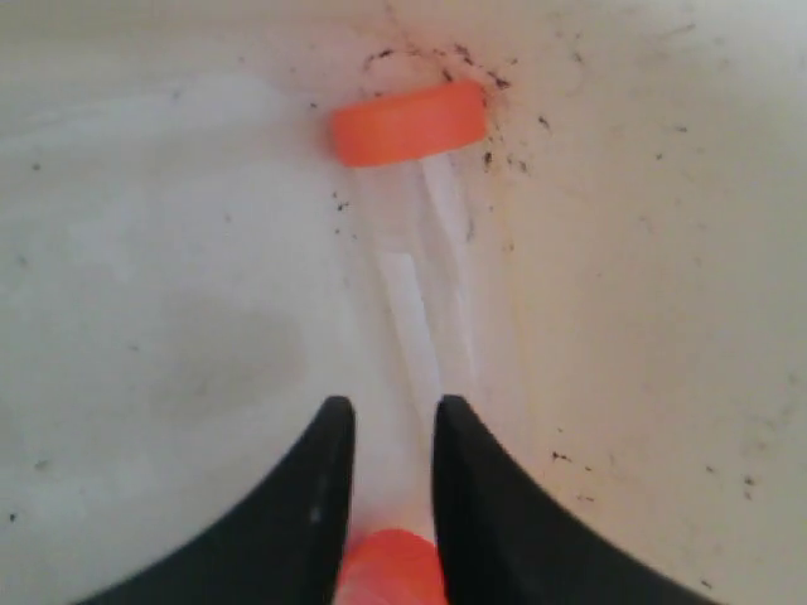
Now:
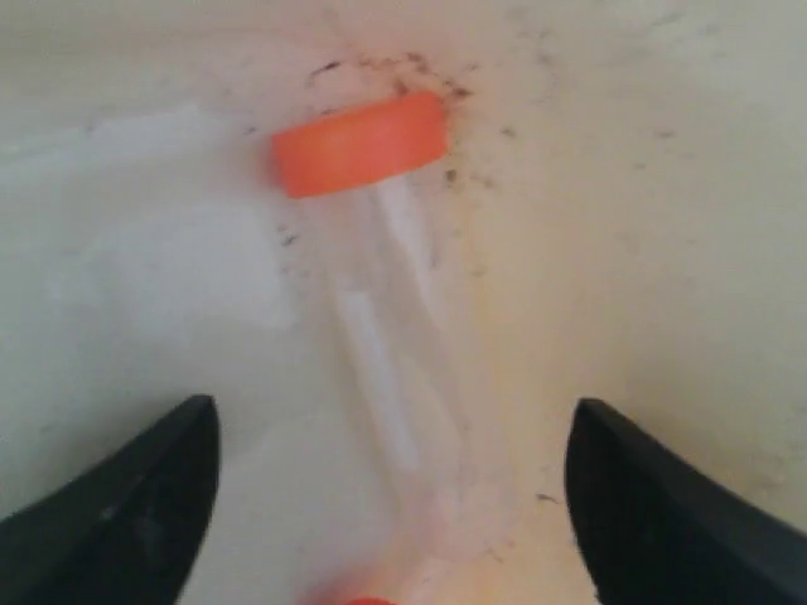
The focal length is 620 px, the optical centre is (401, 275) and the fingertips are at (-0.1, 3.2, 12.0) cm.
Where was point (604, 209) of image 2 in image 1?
[627, 193]
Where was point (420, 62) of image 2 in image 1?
[466, 54]
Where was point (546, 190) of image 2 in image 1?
[577, 174]
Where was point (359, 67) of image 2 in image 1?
[411, 55]
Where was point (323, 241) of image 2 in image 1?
[371, 206]
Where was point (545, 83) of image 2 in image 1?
[576, 79]
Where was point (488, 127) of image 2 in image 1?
[524, 115]
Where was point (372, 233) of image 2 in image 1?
[415, 204]
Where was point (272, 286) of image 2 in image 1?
[325, 244]
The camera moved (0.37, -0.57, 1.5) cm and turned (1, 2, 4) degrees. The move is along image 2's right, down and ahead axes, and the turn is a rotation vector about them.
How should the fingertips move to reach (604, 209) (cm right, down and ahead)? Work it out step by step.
In image 1: (627, 193)
Lens distortion: small
With the camera's turn undone = (627, 193) rotated by (-1, -2, -4) degrees = (597, 190)
Disparity in y = 190 - 209 = -19 px
Pixels from centre = 190 - 275 = -85 px
Depth = (focal length * move down - pixels from centre * move ahead) / disparity = (620 * (-0.57) - (-85) * 1.5) / (-19) = (-353.4 - (-127.5)) / (-19) = -225.9 / (-19) = 11.9 cm
Right of the camera = (x - centre x) * depth / focal length = (604 - 401) * 11.9 / 620 = 3.9 cm
Down from the camera = (y - centre y) * depth / focal length = (209 - 275) * 11.9 / 620 = -1.3 cm
Offset = (right, down, depth) - fingertips = (3.9, -1.3, 11.9) - (-0.1, 3.2, 12.0) = (4.0, -4.5, -0.1) cm
Would closing now pinch that exact spot? no
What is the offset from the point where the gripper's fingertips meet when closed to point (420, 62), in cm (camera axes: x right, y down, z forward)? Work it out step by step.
In image 1: (466, 54)
Lens distortion: small, but the parallax is too slight for a reliable depth
Depth: about 12.7 cm
Right of the camera = (x - centre x) * depth / focal length = (420 - 401) * 12.7 / 620 = 0.4 cm
Down from the camera = (y - centre y) * depth / focal length = (62 - 275) * 12.7 / 620 = -4.4 cm
Offset = (right, down, depth) - fingertips = (0.4, -4.4, 12.7) - (-0.1, 3.2, 12.0) = (0.5, -7.6, 0.7) cm
Would closing now pinch that exact spot? no
